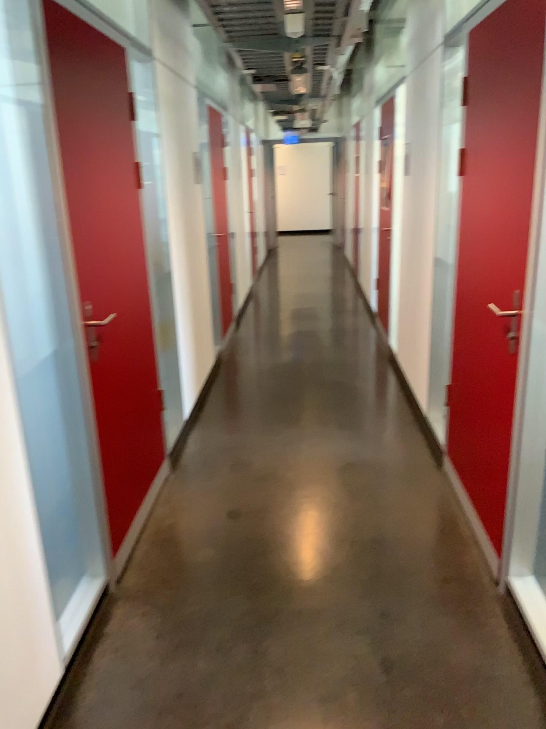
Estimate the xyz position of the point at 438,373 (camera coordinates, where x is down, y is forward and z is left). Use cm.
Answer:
(10, 360, -98)

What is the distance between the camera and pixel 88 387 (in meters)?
2.15

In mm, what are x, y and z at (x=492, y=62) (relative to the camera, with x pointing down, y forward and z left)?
(-1095, 2266, -822)

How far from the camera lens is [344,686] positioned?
1922 millimetres

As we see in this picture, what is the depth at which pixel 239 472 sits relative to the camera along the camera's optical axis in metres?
3.35

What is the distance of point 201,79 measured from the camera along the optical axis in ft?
14.4

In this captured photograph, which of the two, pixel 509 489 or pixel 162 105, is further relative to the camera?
pixel 162 105

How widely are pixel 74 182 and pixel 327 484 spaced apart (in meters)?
1.95

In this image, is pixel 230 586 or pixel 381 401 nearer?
pixel 230 586

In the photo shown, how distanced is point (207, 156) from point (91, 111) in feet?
8.54

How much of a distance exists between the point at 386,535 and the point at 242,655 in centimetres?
92

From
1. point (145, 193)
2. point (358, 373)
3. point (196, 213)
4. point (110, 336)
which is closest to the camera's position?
point (110, 336)

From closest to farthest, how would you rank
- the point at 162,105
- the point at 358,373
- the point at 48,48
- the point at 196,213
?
the point at 48,48 → the point at 162,105 → the point at 196,213 → the point at 358,373

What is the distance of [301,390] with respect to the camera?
4.57 metres

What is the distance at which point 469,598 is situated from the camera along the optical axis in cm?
228

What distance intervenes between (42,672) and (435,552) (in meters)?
1.59

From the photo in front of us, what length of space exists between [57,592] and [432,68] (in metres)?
3.29

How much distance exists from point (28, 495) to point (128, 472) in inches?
38.9

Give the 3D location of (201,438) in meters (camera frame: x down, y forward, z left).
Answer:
(0.51, 3.81, 0.44)

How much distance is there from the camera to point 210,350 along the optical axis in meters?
4.74

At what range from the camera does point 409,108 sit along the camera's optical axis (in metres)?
4.14

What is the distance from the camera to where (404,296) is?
14.8 feet

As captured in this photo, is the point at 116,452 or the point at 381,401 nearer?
the point at 116,452
